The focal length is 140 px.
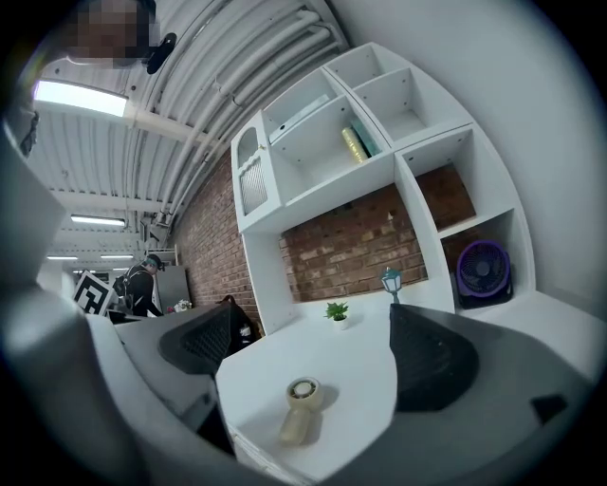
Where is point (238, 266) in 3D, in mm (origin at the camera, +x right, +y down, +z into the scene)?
(-613, 258, 1265)

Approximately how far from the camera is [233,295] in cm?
131.6

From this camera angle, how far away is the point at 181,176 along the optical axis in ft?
5.67

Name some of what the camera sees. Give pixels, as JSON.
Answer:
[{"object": "small cream fan", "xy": [301, 409]}]

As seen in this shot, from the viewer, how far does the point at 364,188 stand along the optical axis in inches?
21.43

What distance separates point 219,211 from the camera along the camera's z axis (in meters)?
1.51

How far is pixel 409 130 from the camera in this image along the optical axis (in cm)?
48.6

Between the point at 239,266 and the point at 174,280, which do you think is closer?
the point at 239,266

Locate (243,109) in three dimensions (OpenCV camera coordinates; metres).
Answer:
(-0.629, -1.334, 1.124)

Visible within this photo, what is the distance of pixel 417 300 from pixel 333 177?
0.58 meters

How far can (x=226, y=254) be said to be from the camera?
1400 millimetres

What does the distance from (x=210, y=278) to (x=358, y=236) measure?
1.84 meters

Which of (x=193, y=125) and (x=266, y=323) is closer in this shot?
(x=266, y=323)

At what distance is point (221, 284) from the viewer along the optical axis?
1.46m

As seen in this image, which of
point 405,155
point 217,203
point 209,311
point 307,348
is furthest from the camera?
point 217,203

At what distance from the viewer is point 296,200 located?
0.52 metres

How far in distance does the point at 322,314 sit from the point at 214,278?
1.47 meters

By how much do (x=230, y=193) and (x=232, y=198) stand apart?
0.284ft
